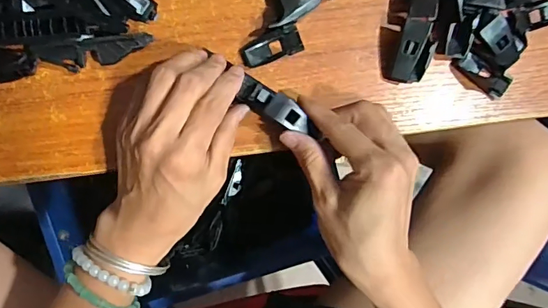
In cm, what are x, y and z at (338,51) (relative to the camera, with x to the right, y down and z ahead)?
(4.3, -7.1, 33.0)

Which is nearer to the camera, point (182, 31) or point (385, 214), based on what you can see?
point (385, 214)

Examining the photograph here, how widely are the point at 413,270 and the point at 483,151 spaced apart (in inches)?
6.67

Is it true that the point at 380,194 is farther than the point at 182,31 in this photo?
No

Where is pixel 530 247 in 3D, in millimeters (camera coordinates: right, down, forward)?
(222, 84, 421)

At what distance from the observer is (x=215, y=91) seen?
271mm

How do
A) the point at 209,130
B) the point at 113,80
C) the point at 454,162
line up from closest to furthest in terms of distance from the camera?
1. the point at 209,130
2. the point at 113,80
3. the point at 454,162

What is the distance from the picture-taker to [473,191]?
0.421 m

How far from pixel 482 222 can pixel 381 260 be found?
18.2 centimetres

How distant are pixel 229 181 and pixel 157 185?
0.460 m

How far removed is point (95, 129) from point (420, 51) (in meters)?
0.230

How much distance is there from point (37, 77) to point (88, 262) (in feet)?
0.435

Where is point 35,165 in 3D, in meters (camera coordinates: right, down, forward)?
(-0.169, 0.008, 0.292)

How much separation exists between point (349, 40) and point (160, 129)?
0.513 ft

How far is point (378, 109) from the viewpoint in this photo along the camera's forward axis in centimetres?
30.4

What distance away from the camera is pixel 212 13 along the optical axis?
0.313 metres

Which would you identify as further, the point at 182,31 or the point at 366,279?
the point at 182,31

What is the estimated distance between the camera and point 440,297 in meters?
0.425

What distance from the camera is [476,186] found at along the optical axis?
42.0 cm

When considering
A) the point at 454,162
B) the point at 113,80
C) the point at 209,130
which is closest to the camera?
the point at 209,130

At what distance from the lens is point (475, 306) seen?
0.433m

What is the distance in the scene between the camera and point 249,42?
1.037 feet

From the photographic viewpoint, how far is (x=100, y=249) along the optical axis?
0.284m
